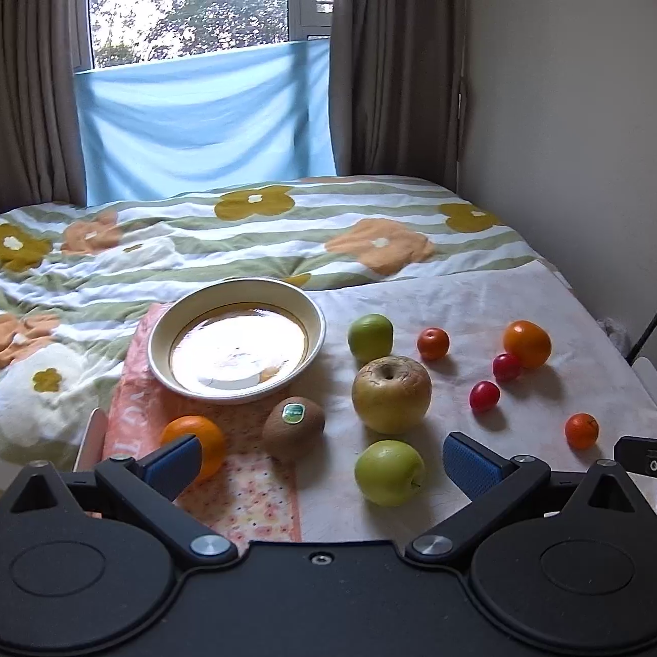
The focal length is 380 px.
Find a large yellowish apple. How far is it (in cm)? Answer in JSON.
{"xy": [391, 394], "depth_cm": 30.9}
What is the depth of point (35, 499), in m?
0.072
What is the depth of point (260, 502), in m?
0.297
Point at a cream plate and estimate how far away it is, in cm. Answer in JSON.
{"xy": [163, 349], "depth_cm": 40.9}
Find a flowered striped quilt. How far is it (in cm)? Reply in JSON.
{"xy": [229, 238], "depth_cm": 101.7}
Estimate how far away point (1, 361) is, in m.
0.655
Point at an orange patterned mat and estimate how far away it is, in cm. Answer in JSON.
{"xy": [249, 501], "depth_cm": 29.8}
